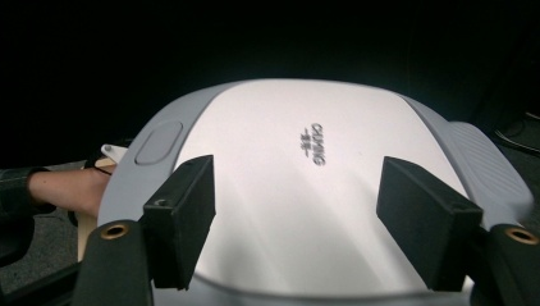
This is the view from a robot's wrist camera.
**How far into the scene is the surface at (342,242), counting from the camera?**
124 millimeters.

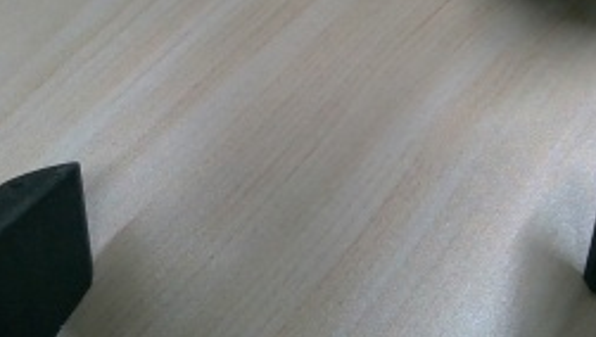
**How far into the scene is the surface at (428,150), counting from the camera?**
112 millimeters.

